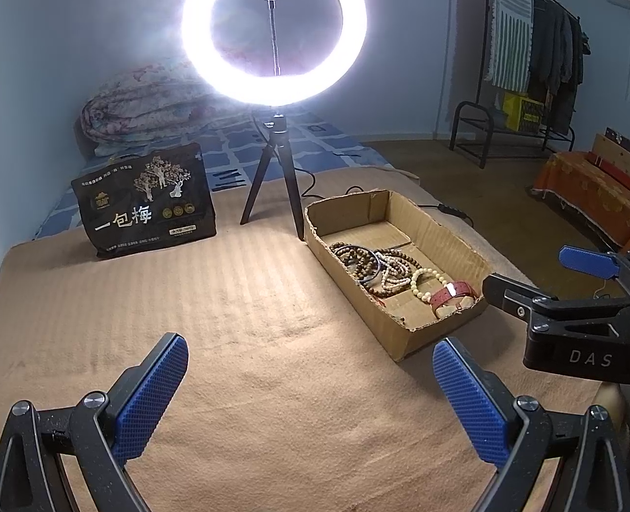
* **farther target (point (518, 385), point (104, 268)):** Point (104, 268)
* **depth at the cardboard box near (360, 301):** 13.3 inches
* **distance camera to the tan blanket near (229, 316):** 14.4 inches
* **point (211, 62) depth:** 13.3 inches
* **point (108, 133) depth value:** 34.3 inches
